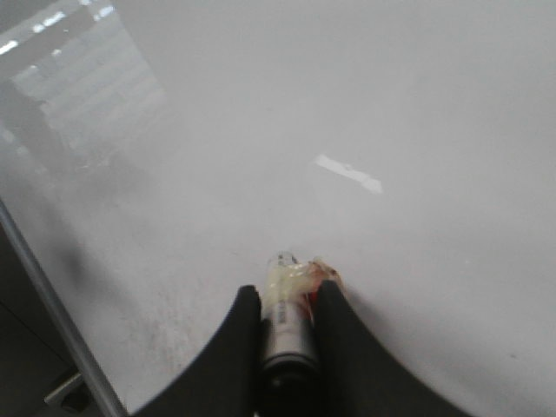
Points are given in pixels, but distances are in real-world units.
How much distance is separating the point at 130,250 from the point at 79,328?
0.369 feet

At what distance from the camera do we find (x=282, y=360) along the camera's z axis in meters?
0.080

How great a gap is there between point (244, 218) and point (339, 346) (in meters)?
0.173

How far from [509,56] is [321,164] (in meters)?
0.091

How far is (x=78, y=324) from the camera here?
1.273ft

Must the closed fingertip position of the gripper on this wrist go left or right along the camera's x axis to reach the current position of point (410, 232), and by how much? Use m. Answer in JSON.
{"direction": "right", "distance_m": 0.054}

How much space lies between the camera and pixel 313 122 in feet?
0.717

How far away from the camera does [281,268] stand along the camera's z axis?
0.600 ft

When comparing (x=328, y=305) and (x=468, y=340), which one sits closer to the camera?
(x=328, y=305)

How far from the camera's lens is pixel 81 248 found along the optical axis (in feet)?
1.291

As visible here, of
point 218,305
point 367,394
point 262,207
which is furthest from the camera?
point 218,305

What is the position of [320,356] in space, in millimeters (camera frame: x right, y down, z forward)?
(7, 29, 79)

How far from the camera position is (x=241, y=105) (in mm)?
254

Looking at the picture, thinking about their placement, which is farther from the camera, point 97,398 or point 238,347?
point 97,398

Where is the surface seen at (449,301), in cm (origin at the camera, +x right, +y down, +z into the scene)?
(6.6, 4.0, 16.9)

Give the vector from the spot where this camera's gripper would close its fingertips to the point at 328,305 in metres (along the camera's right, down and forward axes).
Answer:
(0.010, -0.008, -0.021)

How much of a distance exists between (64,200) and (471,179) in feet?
1.271

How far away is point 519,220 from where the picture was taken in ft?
0.506

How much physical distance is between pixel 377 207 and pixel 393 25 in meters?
0.082

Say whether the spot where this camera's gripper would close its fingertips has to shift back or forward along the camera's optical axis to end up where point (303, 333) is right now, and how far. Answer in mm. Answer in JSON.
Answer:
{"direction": "back", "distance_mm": 31}

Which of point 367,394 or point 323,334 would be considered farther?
point 323,334

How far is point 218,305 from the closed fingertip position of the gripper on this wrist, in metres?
0.153

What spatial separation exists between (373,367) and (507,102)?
0.127 m

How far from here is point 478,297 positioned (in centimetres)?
16.2

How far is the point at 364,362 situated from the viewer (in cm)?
7.5

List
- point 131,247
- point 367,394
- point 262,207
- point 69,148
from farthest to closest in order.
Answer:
point 69,148
point 131,247
point 262,207
point 367,394

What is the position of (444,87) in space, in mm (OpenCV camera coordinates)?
(67, -46, 175)
